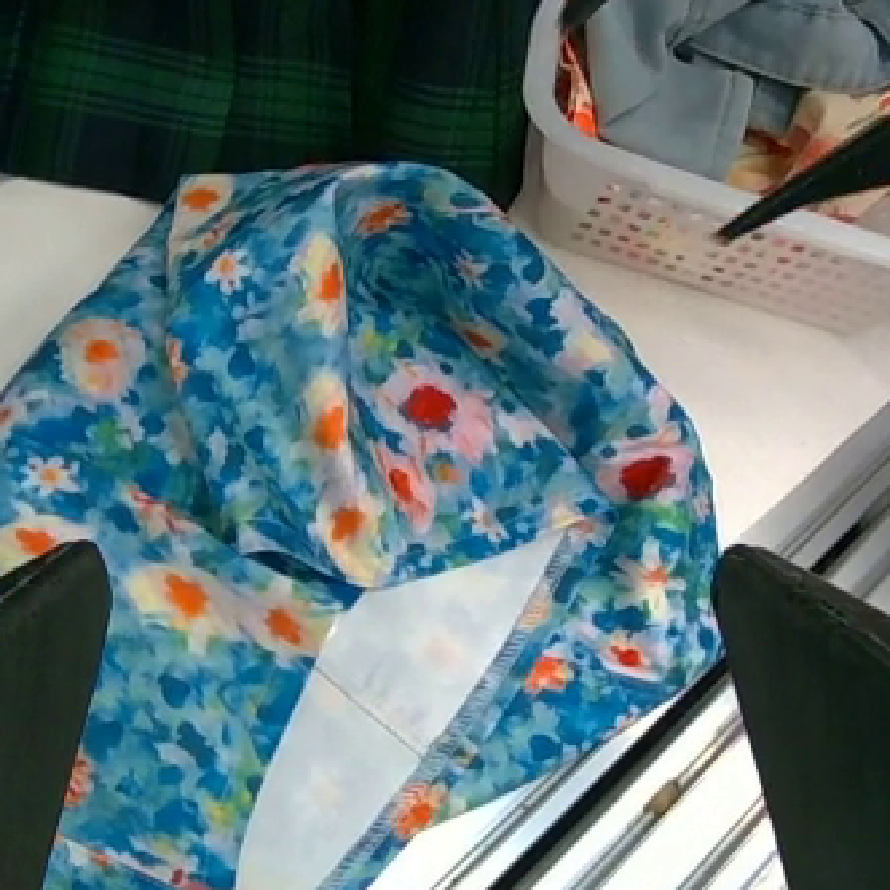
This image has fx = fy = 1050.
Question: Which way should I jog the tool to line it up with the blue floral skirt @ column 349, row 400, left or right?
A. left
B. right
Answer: A.

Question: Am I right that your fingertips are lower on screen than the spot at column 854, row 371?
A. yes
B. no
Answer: A.

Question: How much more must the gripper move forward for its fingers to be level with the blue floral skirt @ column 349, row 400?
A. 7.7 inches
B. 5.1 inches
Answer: A.

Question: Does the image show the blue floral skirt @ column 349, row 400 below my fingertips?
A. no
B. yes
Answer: A.

